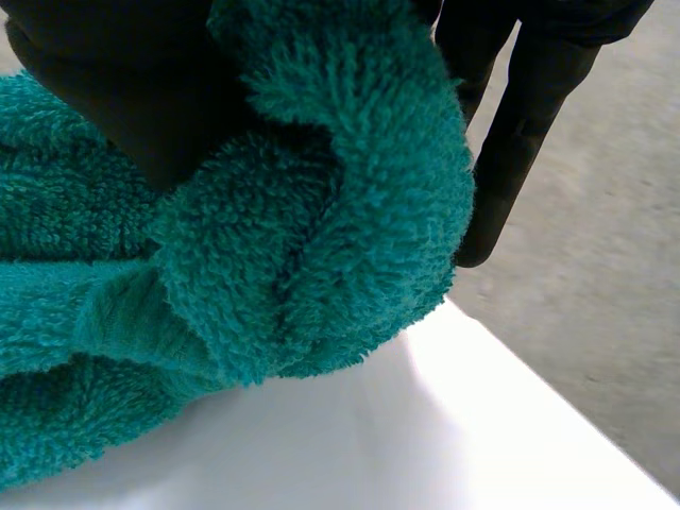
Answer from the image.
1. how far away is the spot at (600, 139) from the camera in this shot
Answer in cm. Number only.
51.4
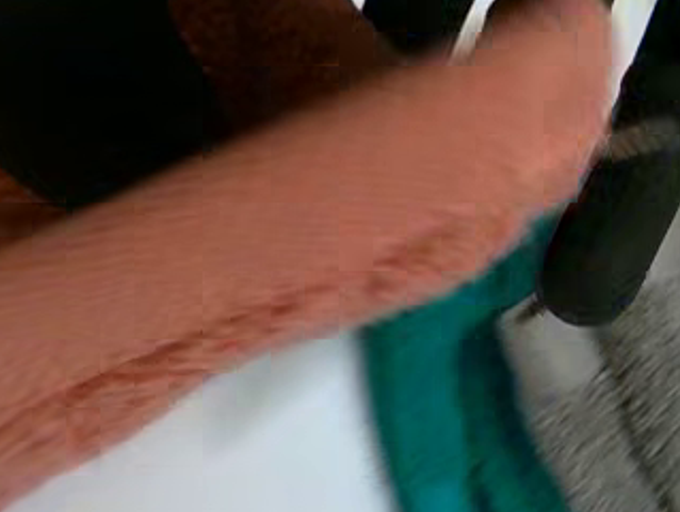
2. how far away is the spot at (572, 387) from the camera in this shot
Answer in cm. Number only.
19.2
